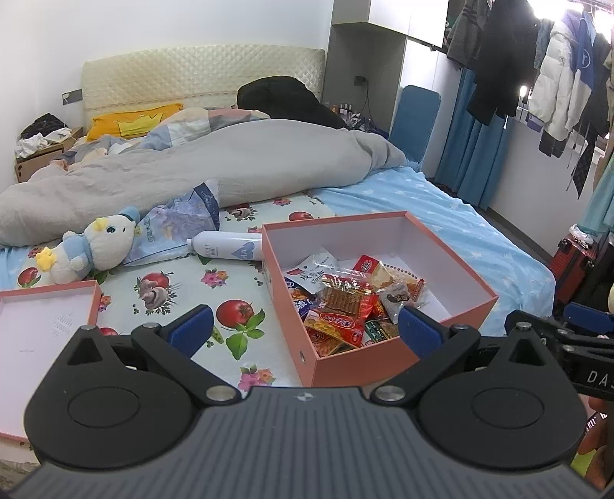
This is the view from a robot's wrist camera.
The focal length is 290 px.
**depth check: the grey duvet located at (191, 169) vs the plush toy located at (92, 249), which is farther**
grey duvet

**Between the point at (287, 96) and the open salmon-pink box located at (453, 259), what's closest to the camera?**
open salmon-pink box located at (453, 259)

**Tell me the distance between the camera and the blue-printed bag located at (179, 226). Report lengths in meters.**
0.608

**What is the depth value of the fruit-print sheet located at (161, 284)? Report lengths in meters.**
0.526

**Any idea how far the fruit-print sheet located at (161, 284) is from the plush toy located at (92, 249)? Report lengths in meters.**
0.174

